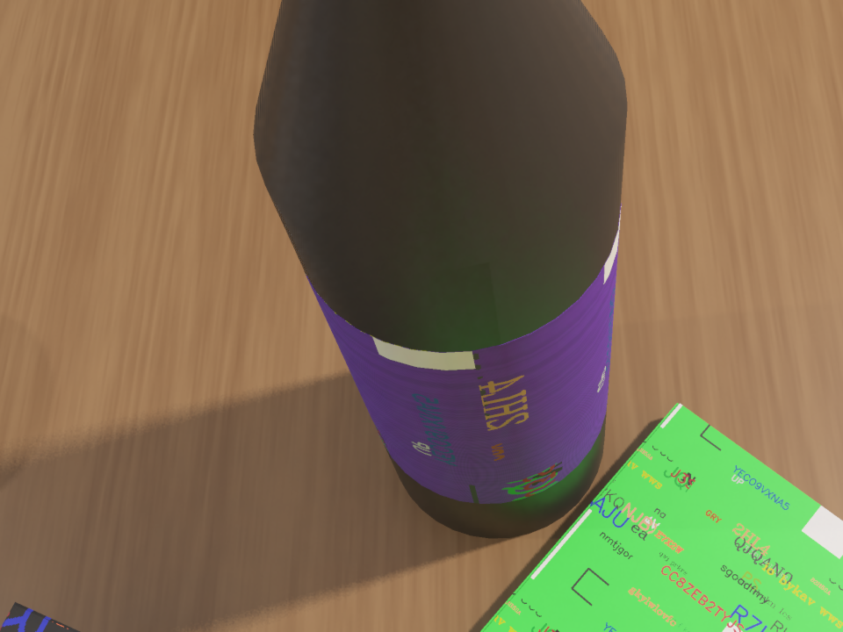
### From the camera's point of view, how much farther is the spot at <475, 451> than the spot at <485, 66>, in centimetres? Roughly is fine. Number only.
11

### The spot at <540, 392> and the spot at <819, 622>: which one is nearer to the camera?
spot at <540, 392>

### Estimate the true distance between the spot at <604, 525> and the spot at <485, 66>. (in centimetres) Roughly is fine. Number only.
21

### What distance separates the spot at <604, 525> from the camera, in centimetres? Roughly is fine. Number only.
35

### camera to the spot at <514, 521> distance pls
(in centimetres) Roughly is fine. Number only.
35

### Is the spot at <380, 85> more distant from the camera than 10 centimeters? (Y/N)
Y

